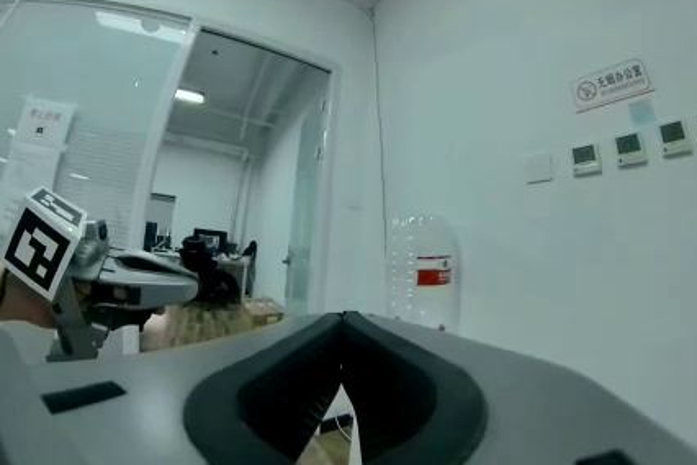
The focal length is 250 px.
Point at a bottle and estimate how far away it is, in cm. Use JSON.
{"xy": [422, 244], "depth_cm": 83.5}
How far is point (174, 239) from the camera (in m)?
4.076
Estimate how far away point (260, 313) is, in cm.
227.7
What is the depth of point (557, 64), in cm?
64.5
